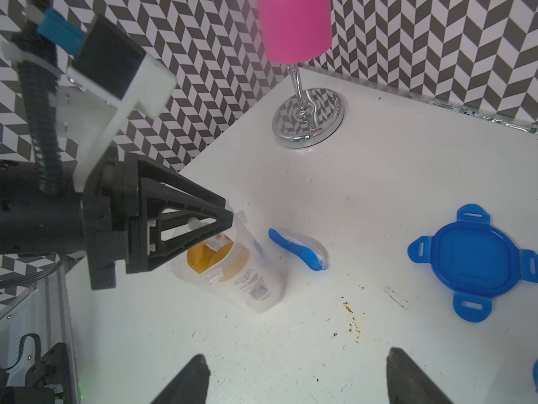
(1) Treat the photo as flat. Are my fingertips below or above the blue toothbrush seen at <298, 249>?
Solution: below
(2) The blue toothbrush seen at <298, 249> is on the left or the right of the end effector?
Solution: right
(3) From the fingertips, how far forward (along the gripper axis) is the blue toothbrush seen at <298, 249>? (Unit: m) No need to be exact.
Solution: 0.23 m
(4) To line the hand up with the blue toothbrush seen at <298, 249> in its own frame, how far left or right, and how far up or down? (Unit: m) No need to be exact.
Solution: 0.02 m right, 0.09 m down
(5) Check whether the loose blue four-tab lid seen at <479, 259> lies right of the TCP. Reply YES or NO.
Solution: YES
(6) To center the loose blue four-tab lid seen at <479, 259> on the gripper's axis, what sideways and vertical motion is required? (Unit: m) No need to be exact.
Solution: 0.22 m right, 0.06 m down
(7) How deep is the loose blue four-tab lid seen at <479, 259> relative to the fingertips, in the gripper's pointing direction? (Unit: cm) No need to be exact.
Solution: 17 cm
